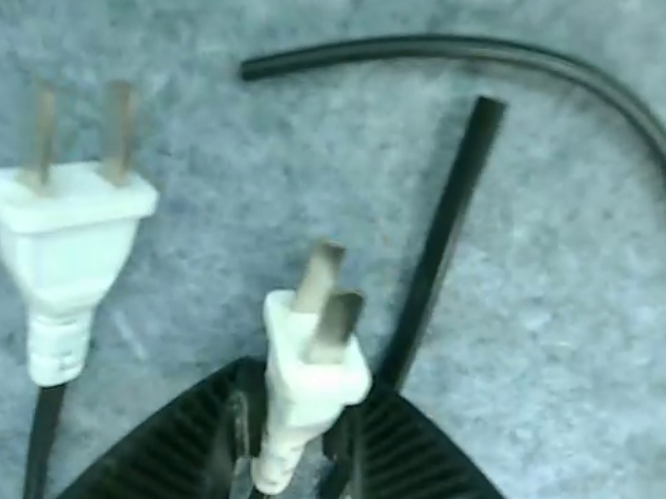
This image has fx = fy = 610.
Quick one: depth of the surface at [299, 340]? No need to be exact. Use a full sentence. The surface at [299, 340] sits 0.10m from the camera.
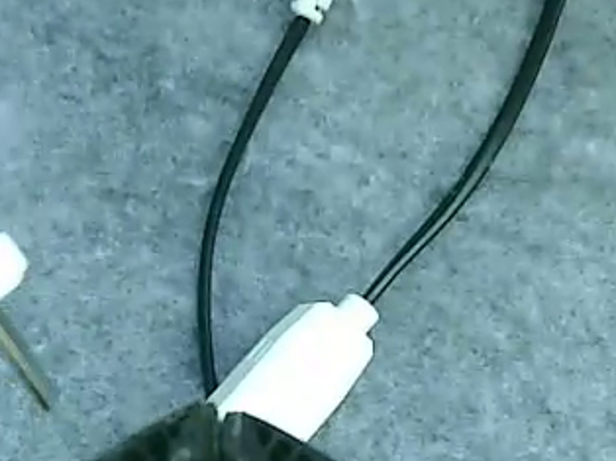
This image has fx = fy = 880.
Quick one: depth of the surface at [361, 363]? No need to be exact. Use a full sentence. The surface at [361, 363] sits 0.21m from the camera.
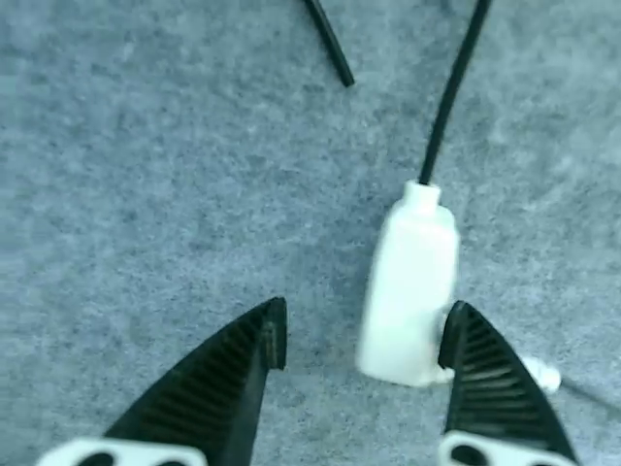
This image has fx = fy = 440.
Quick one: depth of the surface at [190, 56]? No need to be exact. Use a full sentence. The surface at [190, 56] sits 0.12m from the camera.
